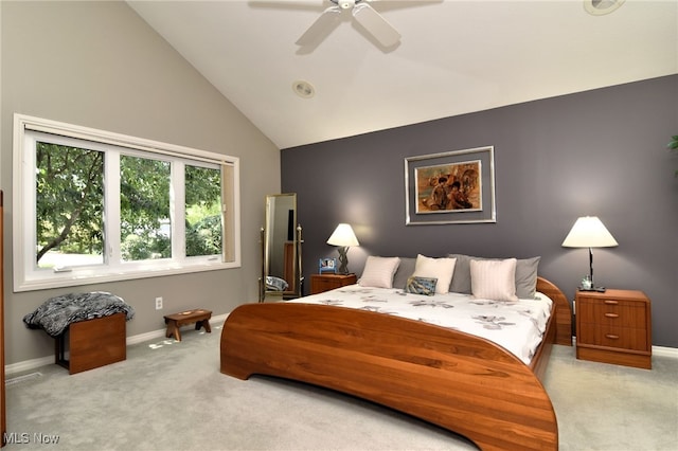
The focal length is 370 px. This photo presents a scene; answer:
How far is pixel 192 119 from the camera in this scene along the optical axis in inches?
168

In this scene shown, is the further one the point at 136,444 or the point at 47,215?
the point at 47,215

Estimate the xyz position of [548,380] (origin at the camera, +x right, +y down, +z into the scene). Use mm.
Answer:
(1498, 1111, 2635)

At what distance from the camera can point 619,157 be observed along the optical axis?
324 cm

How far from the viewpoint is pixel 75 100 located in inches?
129

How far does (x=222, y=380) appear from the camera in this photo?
2.73m

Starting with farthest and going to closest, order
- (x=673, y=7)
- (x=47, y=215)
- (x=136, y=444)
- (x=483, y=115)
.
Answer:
(x=483, y=115) > (x=47, y=215) > (x=673, y=7) > (x=136, y=444)

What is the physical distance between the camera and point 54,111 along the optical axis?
3146 millimetres

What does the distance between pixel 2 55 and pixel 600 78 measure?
4.92 metres

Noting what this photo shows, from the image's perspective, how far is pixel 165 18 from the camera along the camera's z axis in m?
3.72

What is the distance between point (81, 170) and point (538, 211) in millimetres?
4384

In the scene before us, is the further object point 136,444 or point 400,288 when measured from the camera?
point 400,288

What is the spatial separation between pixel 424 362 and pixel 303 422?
30.9 inches

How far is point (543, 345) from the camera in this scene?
2521 mm

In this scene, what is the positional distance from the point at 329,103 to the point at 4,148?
9.84 feet

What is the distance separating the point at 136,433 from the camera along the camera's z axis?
201cm

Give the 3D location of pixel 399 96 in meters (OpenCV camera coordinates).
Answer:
(0.65, -1.38, 3.95)

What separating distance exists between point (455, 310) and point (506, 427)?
38.4 inches

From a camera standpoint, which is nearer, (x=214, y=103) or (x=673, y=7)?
(x=673, y=7)

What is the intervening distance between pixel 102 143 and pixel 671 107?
16.7 ft

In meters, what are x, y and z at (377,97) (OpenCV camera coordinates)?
(0.42, -1.40, 4.04)

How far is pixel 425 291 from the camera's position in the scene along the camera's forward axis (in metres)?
3.30

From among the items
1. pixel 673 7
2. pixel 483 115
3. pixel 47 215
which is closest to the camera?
pixel 673 7
